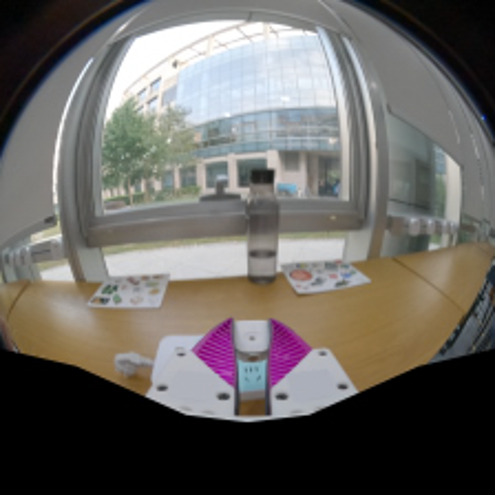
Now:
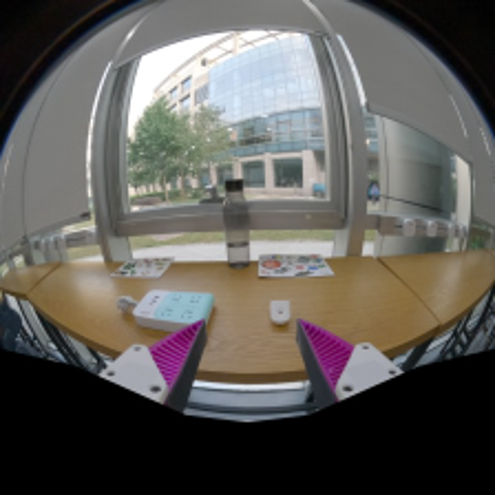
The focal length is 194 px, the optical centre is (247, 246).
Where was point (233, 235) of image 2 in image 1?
[259, 242]
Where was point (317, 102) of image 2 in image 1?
[333, 96]
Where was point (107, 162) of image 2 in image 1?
[78, 149]
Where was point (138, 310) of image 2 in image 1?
[157, 375]
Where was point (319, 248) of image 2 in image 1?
[328, 251]
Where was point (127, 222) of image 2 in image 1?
[101, 227]
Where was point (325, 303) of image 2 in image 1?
[382, 315]
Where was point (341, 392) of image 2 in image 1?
on the gripper
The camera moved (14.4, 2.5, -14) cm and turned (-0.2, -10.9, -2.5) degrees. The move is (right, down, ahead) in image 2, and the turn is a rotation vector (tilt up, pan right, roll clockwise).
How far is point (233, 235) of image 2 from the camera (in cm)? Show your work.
Match in image 1: (259, 242)
Lens distortion: small
Corrected for the turn = (259, 242) rotated by (0.2, 10.9, 2.5) degrees = (297, 243)
Shift in x = 297 − 233 = 64 px
Pixels from centre = 297 − 247 = 50 px
Depth = (focal length × move right − pixels from centre × move ahead) ÷ shift = (194 × 14.4 − 50 × (-14)) ÷ 64 = (2793.6 − (-700)) ÷ 64 = 3493.6 ÷ 64 = 54.6 cm
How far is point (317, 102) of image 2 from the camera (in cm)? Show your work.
Match in image 1: (333, 96)
Lens distortion: too large to triangulate
Depth by eye ≈ 53.2 cm
